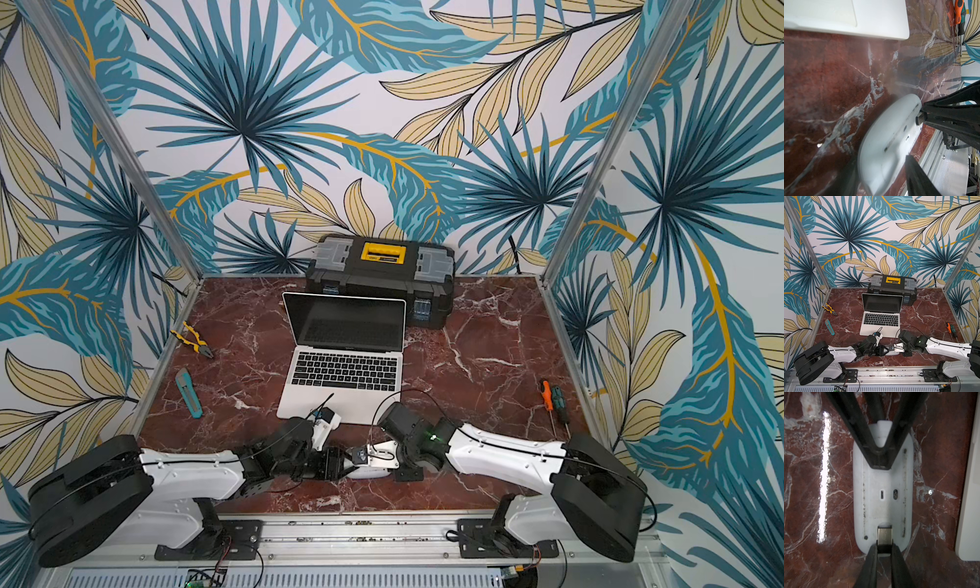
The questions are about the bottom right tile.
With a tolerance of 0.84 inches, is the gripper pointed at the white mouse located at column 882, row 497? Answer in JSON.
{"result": false}
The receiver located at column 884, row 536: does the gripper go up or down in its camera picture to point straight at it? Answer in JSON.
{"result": "up"}
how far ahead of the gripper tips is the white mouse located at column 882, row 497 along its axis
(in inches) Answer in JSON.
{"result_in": 0.7}
